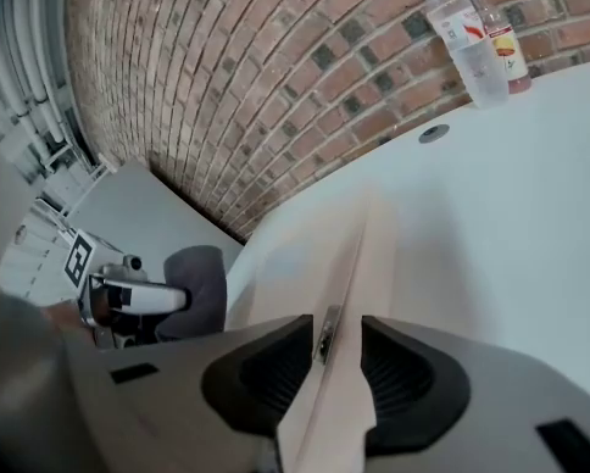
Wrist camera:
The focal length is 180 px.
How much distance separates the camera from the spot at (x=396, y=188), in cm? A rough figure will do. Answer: 24 cm
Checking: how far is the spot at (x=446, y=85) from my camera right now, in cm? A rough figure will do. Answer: 20 cm
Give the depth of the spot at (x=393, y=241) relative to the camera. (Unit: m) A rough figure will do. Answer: 0.19 m
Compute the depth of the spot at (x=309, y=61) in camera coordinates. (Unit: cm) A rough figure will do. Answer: 30 cm
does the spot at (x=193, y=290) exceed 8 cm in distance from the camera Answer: yes
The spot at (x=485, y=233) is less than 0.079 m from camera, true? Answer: no
